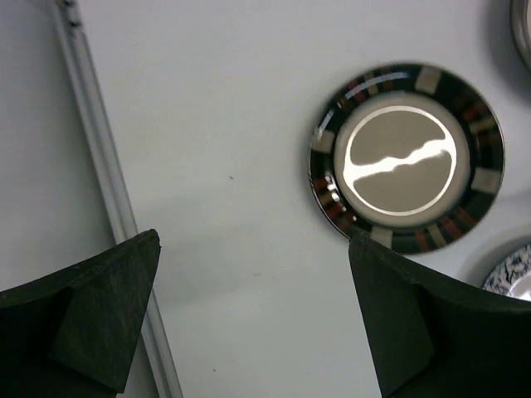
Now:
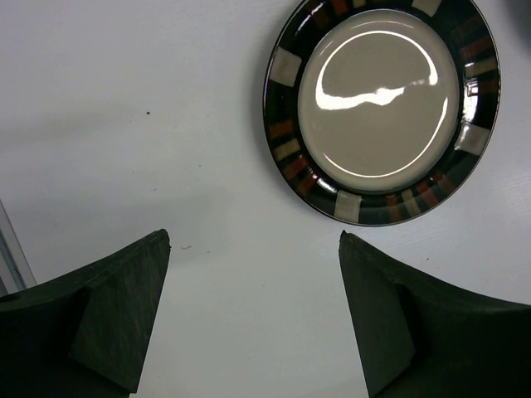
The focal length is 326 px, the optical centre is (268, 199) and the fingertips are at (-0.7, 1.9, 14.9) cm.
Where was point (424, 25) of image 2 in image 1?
[430, 99]
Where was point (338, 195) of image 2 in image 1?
[373, 228]
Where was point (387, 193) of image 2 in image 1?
[415, 228]
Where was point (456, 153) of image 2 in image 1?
[473, 192]
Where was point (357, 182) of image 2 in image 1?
[388, 220]
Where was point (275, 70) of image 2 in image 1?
[315, 142]
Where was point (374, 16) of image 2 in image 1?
[388, 99]
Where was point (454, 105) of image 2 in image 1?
[466, 155]
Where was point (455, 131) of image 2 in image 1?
[470, 175]
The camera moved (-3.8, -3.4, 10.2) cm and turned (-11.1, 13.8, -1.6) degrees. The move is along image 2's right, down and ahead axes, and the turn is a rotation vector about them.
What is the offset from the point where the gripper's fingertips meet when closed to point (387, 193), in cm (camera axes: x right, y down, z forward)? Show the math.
Same point in image 1: (415, 228)
Lens distortion: small
With the camera's turn undone = (415, 228) rotated by (11.1, -13.8, 1.6) degrees = (328, 167)
Parallax in x = 328 - 387 = -59 px
Pixels from centre = 328 - 268 = 60 px
Depth = (focal length · move right - pixels from centre · move ahead) / parallax = (326 · (-3.8) - 60 · 10.2) / (-59) = (-1238.8 - 612) / (-59) = -1850.8 / (-59) = 31.4 cm
Right of the camera = (x - centre x) · depth / focal length = (387 - 268) · 31.4 / 326 = 11.5 cm
Down from the camera = (y - centre y) · depth / focal length = (193 - 199) · 31.4 / 326 = -0.6 cm
From the fingertips = (right, down, depth) - fingertips = (11.5, -0.6, 31.4) - (-0.7, 1.9, 14.9) = (12.2, -2.5, 16.5) cm
If I closed now, would that point be between the fingertips? no
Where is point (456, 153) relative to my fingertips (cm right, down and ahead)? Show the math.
Same point in image 1: (473, 192)
Lens distortion: small
With the camera's turn undone = (473, 192) rotated by (11.1, -13.8, 1.6) degrees = (380, 136)
Parallax in x = 380 - 456 = -76 px
Pixels from centre = 380 - 268 = 112 px
Depth = (focal length · move right - pixels from centre · move ahead) / parallax = (326 · (-3.8) - 112 · 10.2) / (-76) = (-1238.8 - 1142.4) / (-76) = -2381.2 / (-76) = 31.3 cm
Right of the camera ≈ 18.2 cm
Down from the camera ≈ -4.4 cm
From the fingertips = (right, down, depth) - fingertips = (18.2, -4.4, 31.3) - (-0.7, 1.9, 14.9) = (18.9, -6.3, 16.4) cm
If I closed now, would that point be between the fingertips? no
